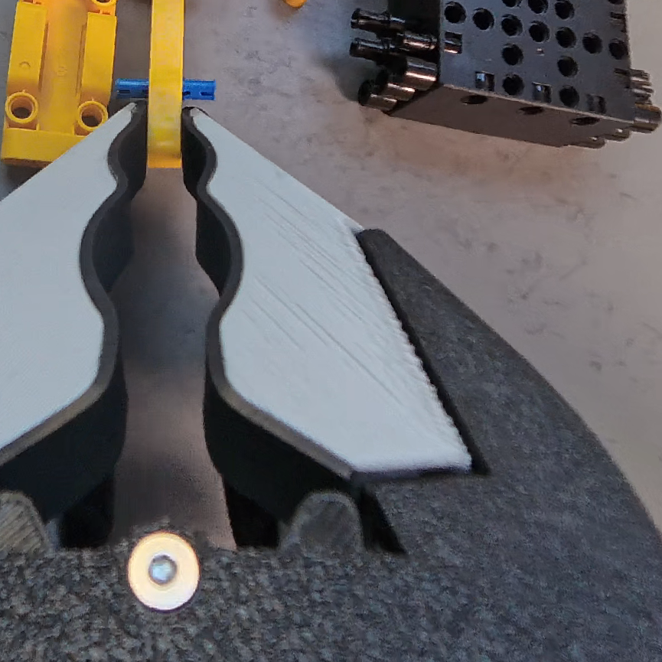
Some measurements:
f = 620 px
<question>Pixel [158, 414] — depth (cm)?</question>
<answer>14.4 centimetres.</answer>
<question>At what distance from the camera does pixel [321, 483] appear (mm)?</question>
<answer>73 millimetres.</answer>
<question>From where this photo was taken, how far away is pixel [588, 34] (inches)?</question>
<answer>6.7 inches.</answer>
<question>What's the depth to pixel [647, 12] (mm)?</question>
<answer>212 millimetres.</answer>
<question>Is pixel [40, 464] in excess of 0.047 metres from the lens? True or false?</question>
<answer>True.</answer>
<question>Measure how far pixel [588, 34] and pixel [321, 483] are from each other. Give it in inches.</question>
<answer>5.9 inches.</answer>
